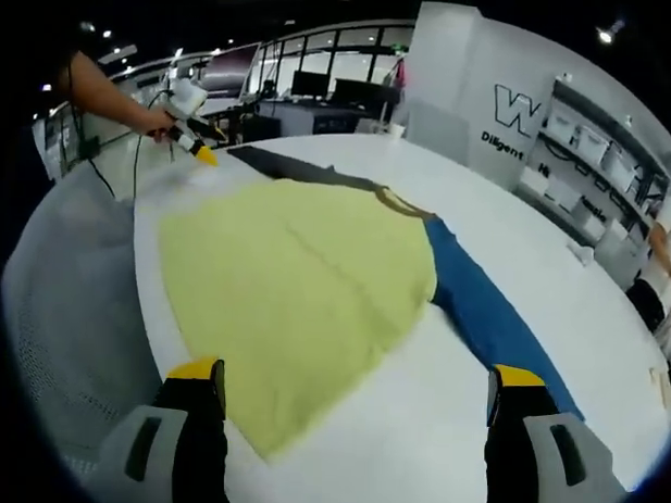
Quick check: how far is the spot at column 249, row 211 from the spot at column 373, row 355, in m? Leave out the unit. 0.274
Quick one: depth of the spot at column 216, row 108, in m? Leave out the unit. 0.582
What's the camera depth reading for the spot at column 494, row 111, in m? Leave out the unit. 1.710
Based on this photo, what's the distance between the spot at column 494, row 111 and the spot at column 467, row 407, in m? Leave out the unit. 2.786
